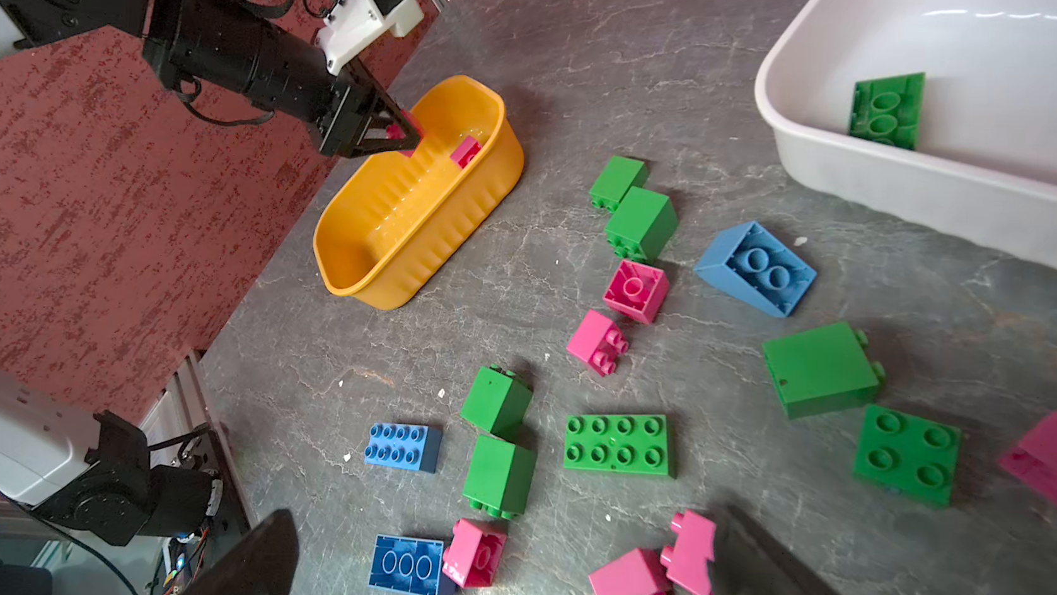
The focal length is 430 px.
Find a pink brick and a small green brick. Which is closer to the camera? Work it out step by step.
Pink brick: pixel (628, 584), depth ~ 21.3 cm
Small green brick: pixel (906, 460), depth ~ 18.6 cm
Depths: 18.6 < 21.3
Closer to the camera: small green brick
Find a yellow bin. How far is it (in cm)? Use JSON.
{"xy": [360, 248], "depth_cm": 52.1}
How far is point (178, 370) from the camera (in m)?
0.697
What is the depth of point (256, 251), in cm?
72.4
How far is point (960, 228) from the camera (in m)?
0.212
